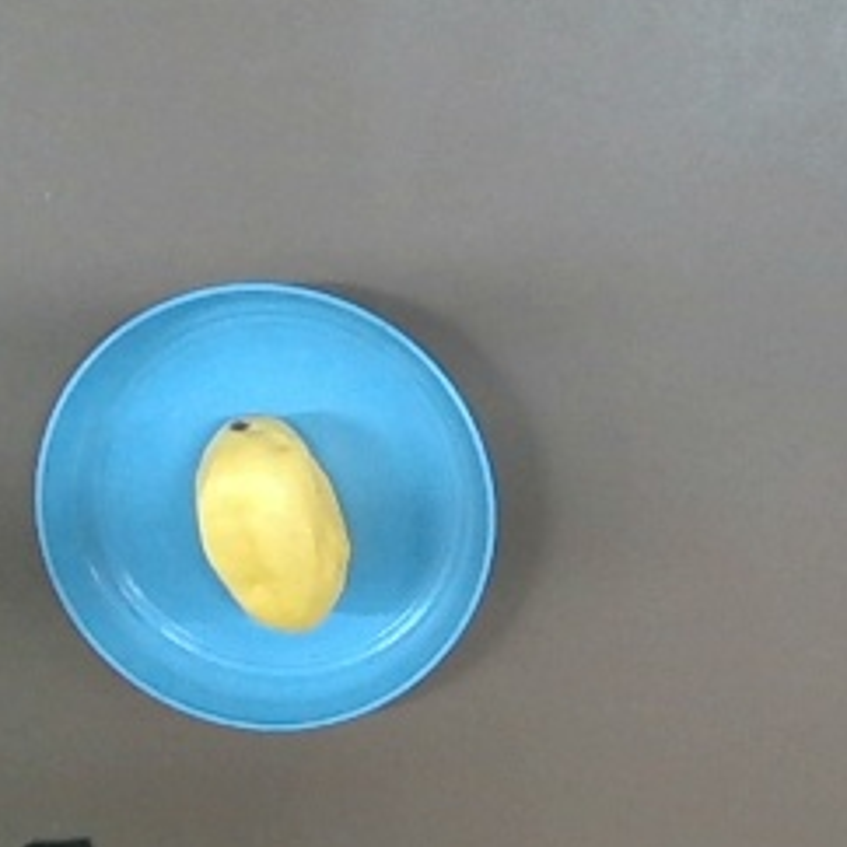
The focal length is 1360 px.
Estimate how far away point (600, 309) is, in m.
0.579
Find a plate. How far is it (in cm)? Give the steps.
Pixel: (225, 351)
Opposite edges: (103, 344), (429, 671)
Size in pixels = √((429 − 103)² + (671 − 344)²) = 462 px
Real size ≈ 19.5 cm
Distance from the camera = focal length × real size ÷ size in pixels = 1360 × 19.5 ÷ 462 = 57.4 cm
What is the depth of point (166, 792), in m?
0.620
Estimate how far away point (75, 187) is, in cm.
57.5
